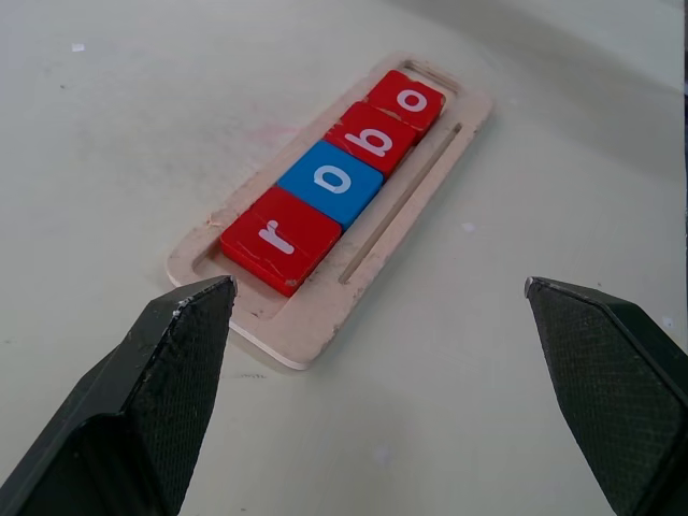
Question: How far off is the spot at <632, 405> from the spot at <343, 223>, in centimetres?
Answer: 10.7

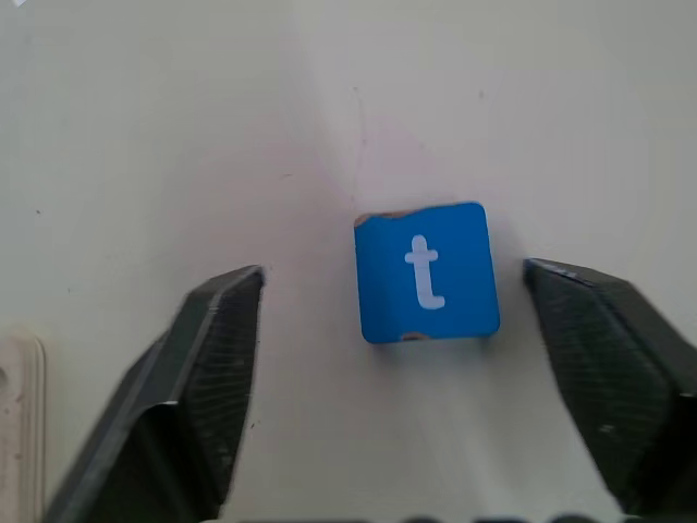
Question: How far off is the spot at <51, 454> from the spot at <350, 166>, in centimetres?
Answer: 11.1

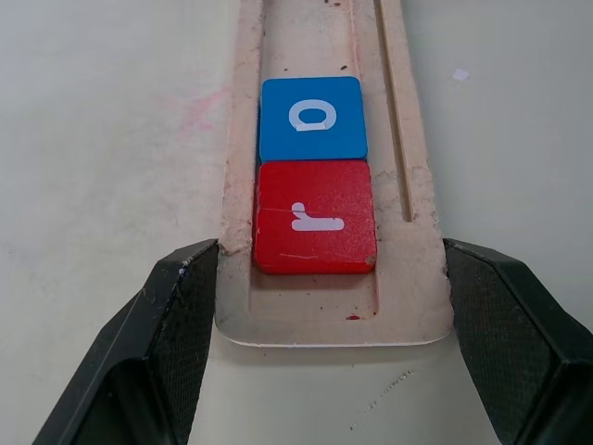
Question: How far off is the spot at <228, 155> from the spot at <398, 192>, in centimetres?
Answer: 5.1

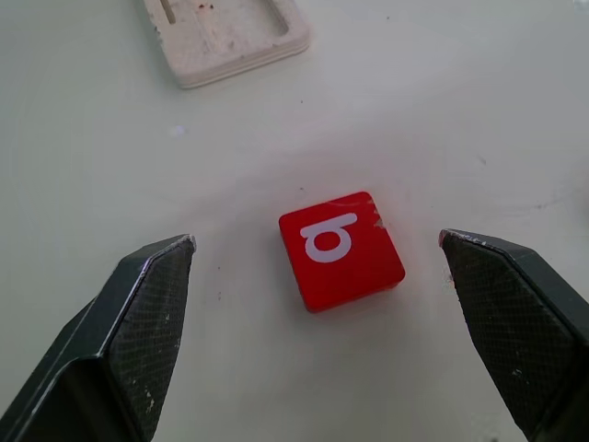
Question: How far off is the spot at <335, 376> from the spot at <136, 77>, in centimetres?
Answer: 14.1

